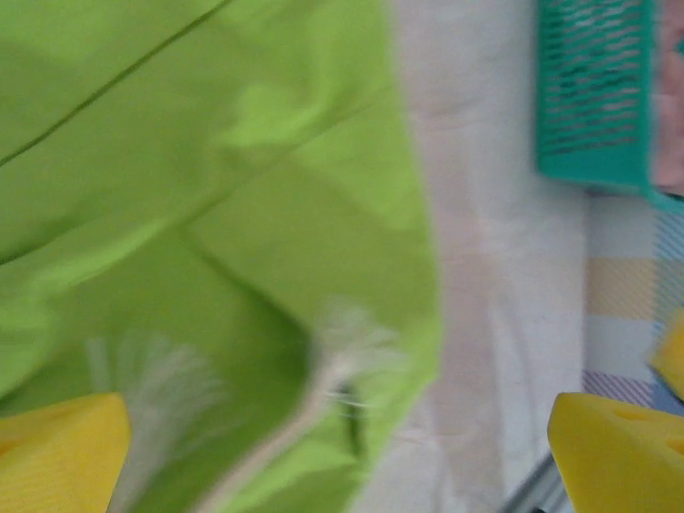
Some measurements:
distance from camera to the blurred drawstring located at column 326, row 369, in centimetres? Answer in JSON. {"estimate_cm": 14.4}
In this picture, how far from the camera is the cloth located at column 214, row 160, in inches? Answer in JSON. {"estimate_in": 5.9}
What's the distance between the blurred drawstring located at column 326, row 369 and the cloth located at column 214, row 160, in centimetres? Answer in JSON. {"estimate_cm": 8.3}
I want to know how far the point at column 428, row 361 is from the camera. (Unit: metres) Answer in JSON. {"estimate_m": 0.211}
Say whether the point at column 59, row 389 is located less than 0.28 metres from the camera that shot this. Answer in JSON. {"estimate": true}
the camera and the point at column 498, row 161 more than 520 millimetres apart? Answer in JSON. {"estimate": false}
